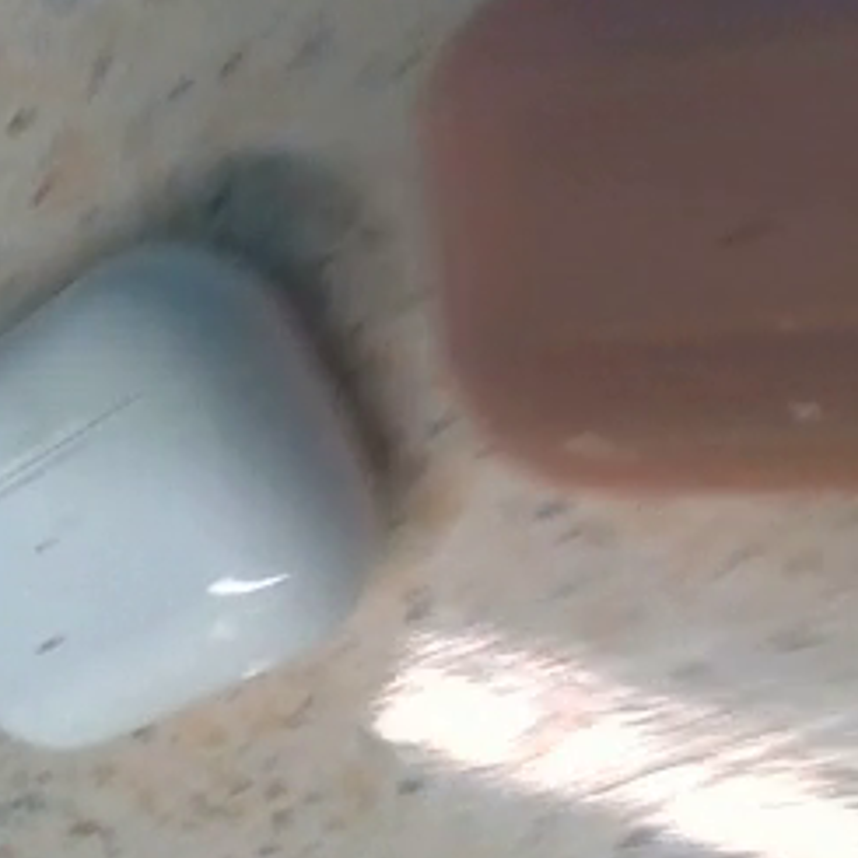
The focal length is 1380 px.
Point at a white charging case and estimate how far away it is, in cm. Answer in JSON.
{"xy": [124, 506], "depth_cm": 13.4}
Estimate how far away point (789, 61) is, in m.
0.099
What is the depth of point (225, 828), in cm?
16.5
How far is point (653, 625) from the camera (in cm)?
13.3
